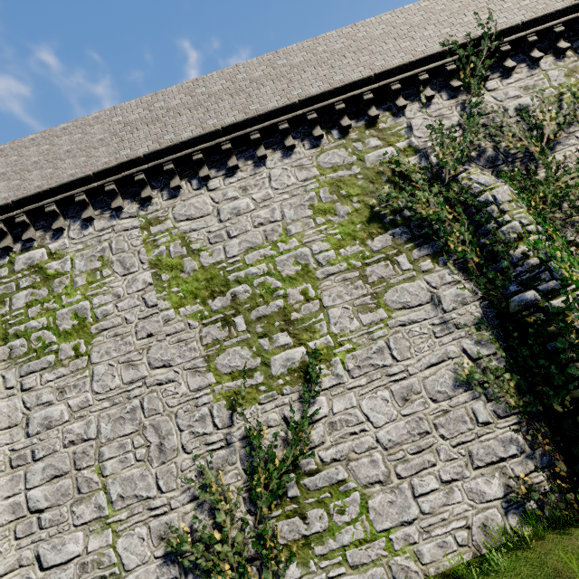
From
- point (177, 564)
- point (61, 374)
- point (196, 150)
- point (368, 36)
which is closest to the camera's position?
point (177, 564)

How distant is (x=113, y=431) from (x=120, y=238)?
565 centimetres

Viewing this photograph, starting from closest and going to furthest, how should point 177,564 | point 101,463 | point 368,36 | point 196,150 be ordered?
point 177,564
point 101,463
point 196,150
point 368,36

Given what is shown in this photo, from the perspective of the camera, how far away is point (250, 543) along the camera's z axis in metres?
6.77

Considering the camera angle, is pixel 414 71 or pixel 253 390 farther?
pixel 414 71

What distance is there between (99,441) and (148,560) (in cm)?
302

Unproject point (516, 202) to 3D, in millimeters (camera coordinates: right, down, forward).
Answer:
(6287, -2422, 8031)

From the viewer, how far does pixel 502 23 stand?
9.91 meters

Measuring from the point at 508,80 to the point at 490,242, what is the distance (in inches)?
253

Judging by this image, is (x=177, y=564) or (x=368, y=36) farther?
(x=368, y=36)

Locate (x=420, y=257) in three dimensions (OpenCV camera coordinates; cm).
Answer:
(378, -93, 837)

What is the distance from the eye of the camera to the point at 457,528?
6562 millimetres

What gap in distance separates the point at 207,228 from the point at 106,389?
541cm

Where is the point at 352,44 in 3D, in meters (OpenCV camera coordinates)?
(2.20, -8.56, 10.12)

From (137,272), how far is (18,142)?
6624mm

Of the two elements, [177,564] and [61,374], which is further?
[61,374]

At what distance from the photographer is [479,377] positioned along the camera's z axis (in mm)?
7270

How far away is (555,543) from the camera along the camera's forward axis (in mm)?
5918

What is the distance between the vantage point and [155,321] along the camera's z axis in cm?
840

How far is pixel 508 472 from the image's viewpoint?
22.3 ft

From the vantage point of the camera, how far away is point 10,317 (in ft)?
28.7

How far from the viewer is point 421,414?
23.8 ft

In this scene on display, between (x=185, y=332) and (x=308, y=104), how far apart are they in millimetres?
8344
